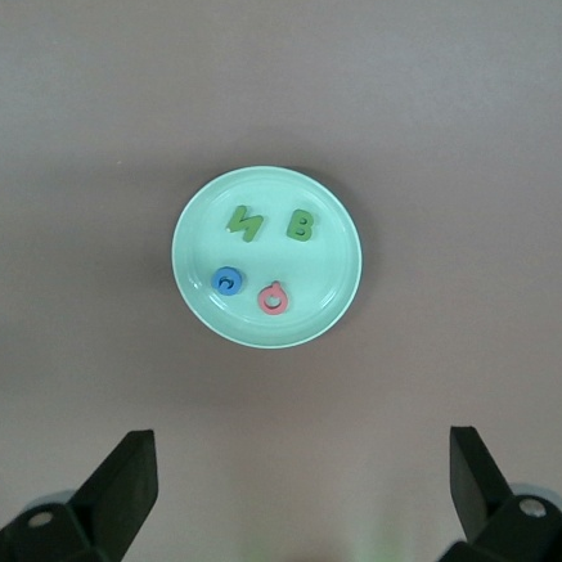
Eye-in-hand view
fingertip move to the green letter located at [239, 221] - Left 88 millimeters / up 53 millimeters / forward 373 millimeters
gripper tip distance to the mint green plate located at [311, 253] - 381 millimeters
